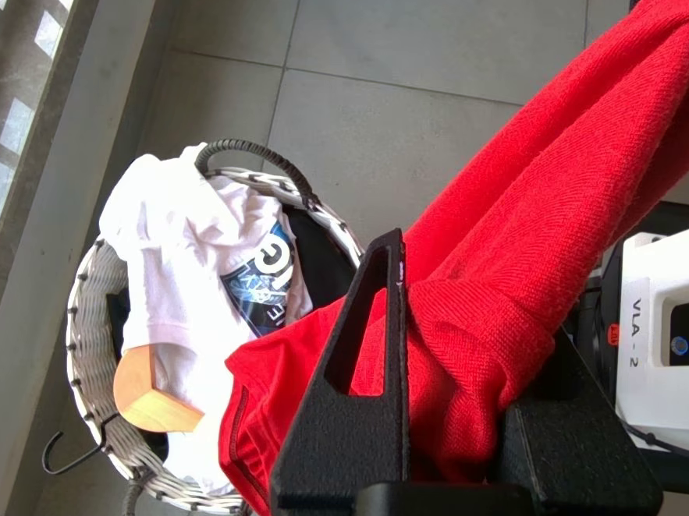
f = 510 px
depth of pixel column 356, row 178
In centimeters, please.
about 99.3 cm
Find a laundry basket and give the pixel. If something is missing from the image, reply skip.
column 88, row 346
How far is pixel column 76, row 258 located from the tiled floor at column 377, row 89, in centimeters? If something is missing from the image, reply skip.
about 63.6 cm
